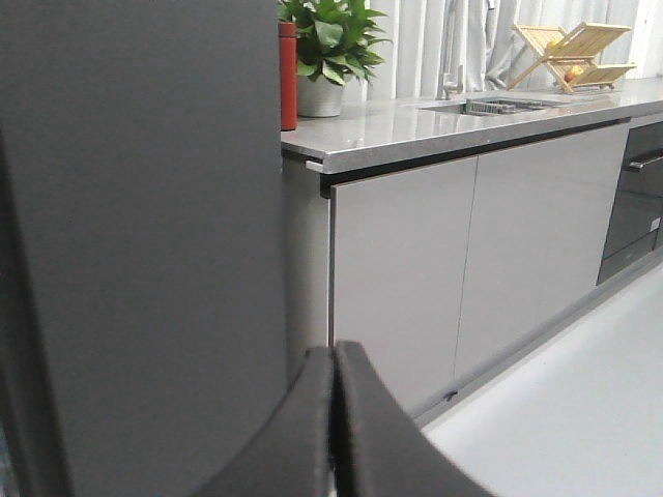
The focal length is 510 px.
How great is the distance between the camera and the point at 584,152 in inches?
71.38

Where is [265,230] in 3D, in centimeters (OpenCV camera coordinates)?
(-10.4, -1.0, 84.6)

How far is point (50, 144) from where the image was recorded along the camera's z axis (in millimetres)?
587

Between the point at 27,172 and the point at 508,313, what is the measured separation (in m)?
1.54

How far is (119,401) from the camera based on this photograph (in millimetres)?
716

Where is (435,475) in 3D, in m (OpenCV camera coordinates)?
(0.014, 0.031, 0.067)

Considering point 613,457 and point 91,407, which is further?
point 613,457

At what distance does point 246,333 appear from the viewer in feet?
2.81

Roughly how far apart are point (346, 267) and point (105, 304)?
1.800 feet

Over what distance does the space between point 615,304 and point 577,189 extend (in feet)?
2.61

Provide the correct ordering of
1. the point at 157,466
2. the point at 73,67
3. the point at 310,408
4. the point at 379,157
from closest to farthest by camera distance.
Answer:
the point at 310,408 < the point at 73,67 < the point at 157,466 < the point at 379,157

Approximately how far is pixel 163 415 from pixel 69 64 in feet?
1.66

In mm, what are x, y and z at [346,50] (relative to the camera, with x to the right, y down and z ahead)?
(45, -457, 1256)

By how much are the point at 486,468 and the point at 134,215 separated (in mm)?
1207

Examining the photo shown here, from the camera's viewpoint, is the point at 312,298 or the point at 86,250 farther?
the point at 312,298

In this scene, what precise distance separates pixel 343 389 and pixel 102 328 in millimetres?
667

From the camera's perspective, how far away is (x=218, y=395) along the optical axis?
845 mm

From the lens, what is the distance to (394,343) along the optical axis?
1312 millimetres

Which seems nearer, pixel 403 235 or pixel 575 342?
pixel 403 235

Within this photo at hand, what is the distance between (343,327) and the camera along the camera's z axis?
1154 millimetres

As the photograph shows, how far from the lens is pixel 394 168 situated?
1.18 m

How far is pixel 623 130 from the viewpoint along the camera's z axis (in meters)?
1.97

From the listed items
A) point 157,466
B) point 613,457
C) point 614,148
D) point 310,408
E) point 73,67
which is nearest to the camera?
point 310,408
